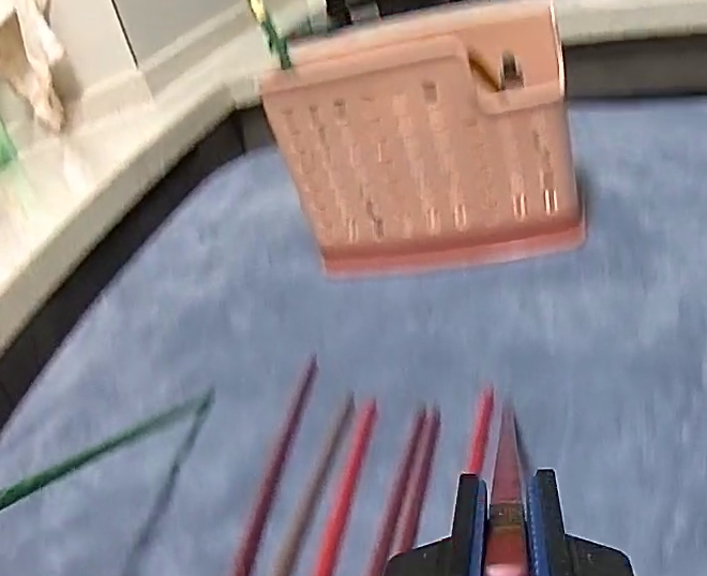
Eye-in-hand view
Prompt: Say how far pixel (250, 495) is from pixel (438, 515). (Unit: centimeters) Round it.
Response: About 10 cm.

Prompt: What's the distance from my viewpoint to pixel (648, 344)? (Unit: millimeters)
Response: About 316 mm.

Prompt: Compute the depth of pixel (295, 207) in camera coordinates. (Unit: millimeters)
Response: About 584 mm.

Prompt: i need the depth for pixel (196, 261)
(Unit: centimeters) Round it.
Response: About 56 cm.

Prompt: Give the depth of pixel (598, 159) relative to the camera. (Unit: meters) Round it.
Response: About 0.49 m.

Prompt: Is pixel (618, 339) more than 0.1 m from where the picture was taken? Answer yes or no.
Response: Yes.

